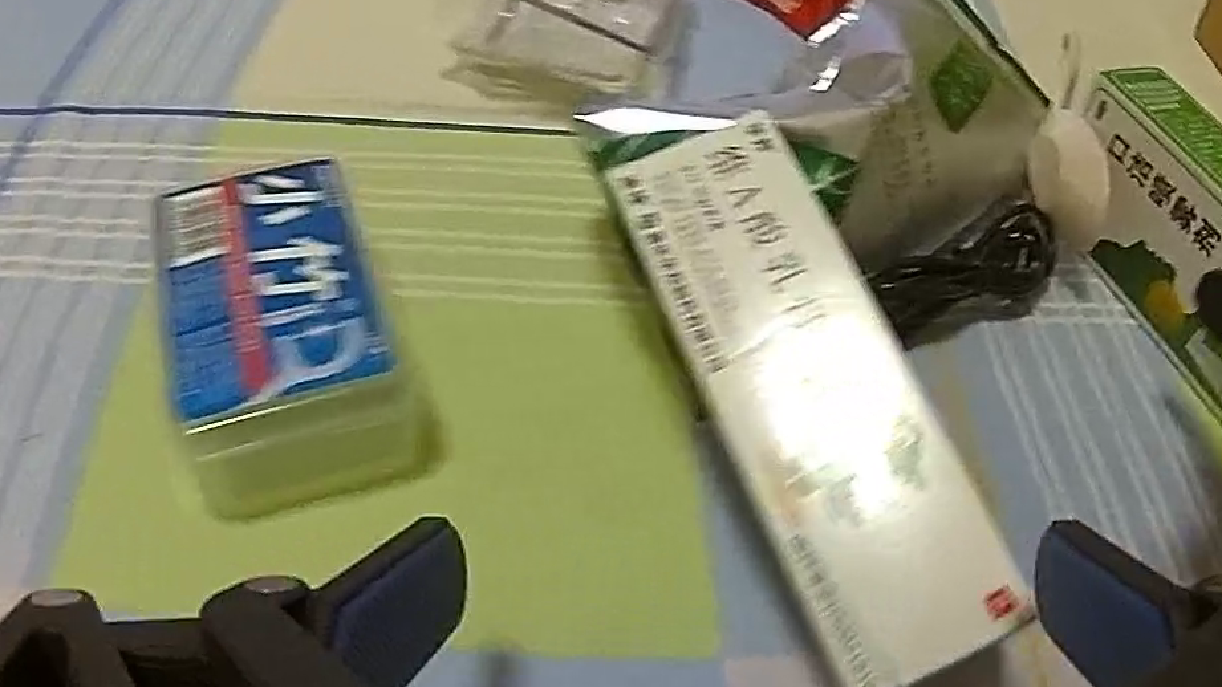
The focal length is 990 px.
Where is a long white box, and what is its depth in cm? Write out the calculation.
Position in the image: (790, 387)
Edge pixels: (723, 447), (908, 361)
Apparent size = √((908 - 723)² + (447 - 361)²) = 204 px
Real size ≈ 4.0 cm
Depth = focal length × real size / apparent size = 990 × 4.0 / 204 = 19.4 cm
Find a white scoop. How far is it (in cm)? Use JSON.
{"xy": [1068, 162], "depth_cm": 28.4}
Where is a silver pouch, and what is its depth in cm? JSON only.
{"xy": [909, 109], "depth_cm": 25.8}
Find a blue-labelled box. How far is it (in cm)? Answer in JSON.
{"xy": [285, 321], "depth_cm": 19.2}
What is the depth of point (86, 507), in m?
0.18
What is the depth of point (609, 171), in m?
0.22
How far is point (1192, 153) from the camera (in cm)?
25.8
